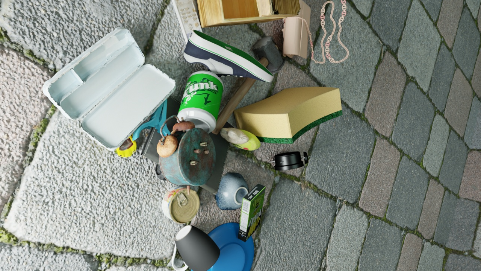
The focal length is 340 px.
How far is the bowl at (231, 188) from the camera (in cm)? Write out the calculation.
Endpoints: (231, 172), (231, 210)
Actual size ≈ 10.4 cm
Apparent size = 210 − 172 = 38 px
Distance = focal length × actual size ÷ apparent size = 340 × 10.4 ÷ 38 = 93.1 cm
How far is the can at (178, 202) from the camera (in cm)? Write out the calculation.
Endpoints: (161, 205), (199, 205)
Actual size ≈ 9.3 cm
Apparent size = 199 − 161 = 38 px
Distance = focal length × actual size ÷ apparent size = 340 × 9.3 ÷ 38 = 83.2 cm
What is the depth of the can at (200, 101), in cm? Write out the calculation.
Endpoints: (212, 72), (195, 127)
Actual size ≈ 13.2 cm
Apparent size = √((212 − 195)² + (127 − 72)²) = 58 px
Distance = focal length × actual size ÷ apparent size = 340 × 13.2 ÷ 58 = 77.4 cm
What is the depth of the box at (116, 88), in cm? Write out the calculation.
Endpoints: (64, 115), (138, 46)
Actual size ≈ 20.5 cm
Apparent size = √((138 − 64)² + (115 − 46)²) = 101 px
Distance = focal length × actual size ÷ apparent size = 340 × 20.5 ÷ 101 = 69.0 cm
